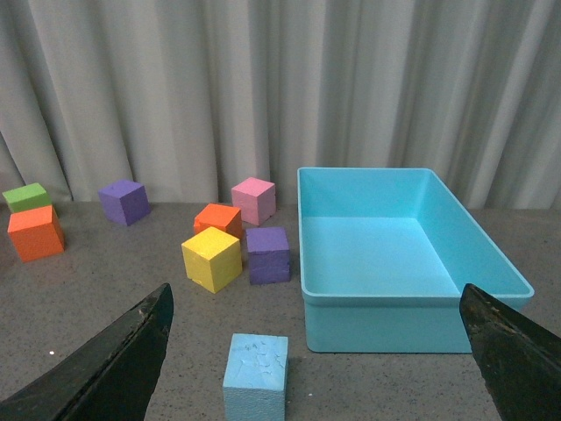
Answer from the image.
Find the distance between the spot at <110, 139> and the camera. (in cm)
Around 66.1 cm.

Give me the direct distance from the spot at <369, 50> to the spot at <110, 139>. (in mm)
Around 510 mm.

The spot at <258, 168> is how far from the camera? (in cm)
Around 69.5 cm.

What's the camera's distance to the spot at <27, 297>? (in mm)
Around 492 mm.

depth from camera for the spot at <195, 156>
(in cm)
Around 68.3 cm.

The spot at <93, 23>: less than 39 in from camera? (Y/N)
Y.

